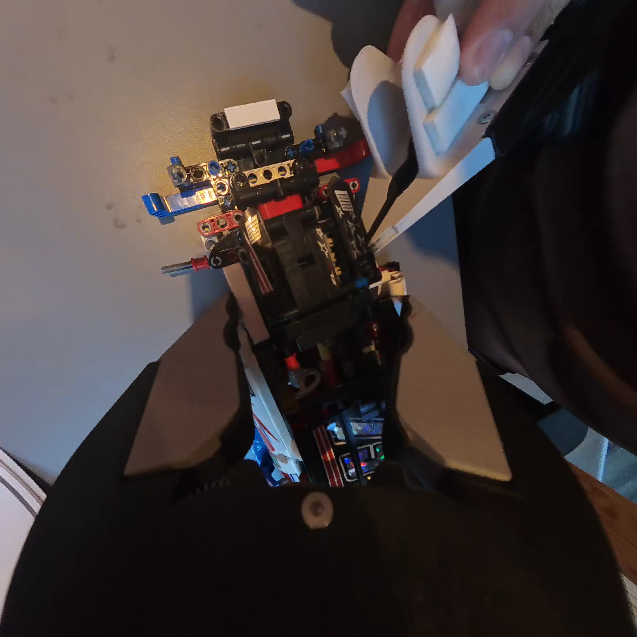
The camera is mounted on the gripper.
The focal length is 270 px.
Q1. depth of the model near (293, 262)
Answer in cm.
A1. 12.9 cm

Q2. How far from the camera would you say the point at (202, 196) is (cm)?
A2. 14.4 cm

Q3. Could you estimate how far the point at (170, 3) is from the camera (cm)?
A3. 12.6 cm

